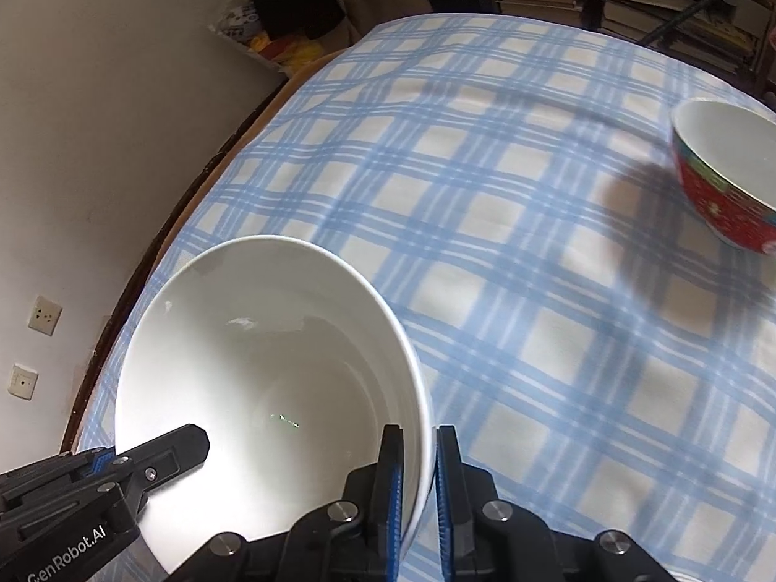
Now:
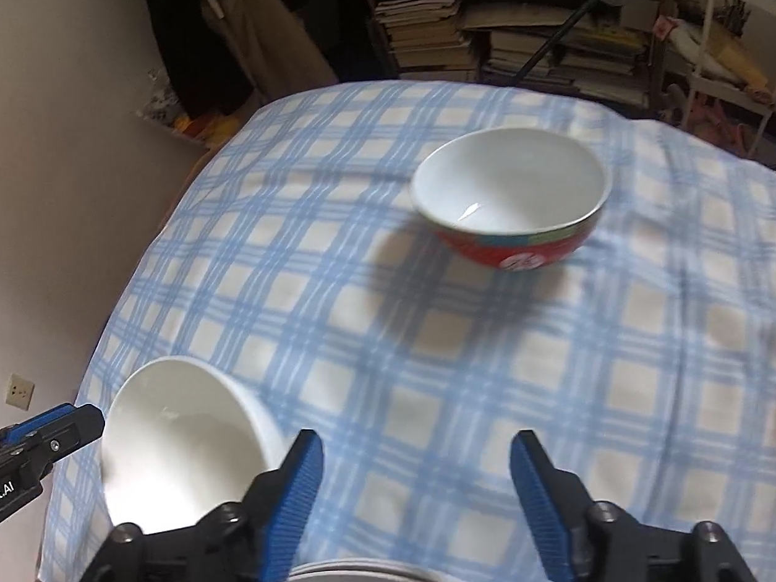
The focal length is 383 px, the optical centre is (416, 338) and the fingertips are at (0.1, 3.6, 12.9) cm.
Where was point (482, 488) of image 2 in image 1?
[722, 480]
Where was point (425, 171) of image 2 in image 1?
[683, 125]
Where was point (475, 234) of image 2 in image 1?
[764, 208]
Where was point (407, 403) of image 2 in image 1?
[660, 378]
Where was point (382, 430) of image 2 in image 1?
[625, 408]
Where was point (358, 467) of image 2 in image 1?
[589, 451]
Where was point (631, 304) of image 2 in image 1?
out of view
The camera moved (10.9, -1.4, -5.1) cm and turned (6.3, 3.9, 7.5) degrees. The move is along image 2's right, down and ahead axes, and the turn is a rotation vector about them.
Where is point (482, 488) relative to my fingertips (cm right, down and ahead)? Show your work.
Match in image 1: (722, 480)
Lens distortion: too large to triangulate
Depth by eye ≈ 18.1 cm
Right of the camera ≈ 3.3 cm
Down from the camera ≈ 7.6 cm
From the fingertips = (right, down, depth) - fingertips = (3.3, 7.6, 18.1) - (0.1, 3.6, 12.9) = (3.2, 4.0, 5.2) cm
Between the fingers? no
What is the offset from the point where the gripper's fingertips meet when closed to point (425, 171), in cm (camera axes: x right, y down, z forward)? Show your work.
Match in image 1: (683, 125)
Lens distortion: too large to triangulate
Depth by eye ≈ 21.6 cm
Right of the camera ≈ 0.5 cm
Down from the camera ≈ -10.2 cm
From the fingertips = (right, down, depth) - fingertips = (0.5, -10.2, 21.6) - (0.1, 3.6, 12.9) = (0.4, -13.8, 8.7) cm
Between the fingers? no
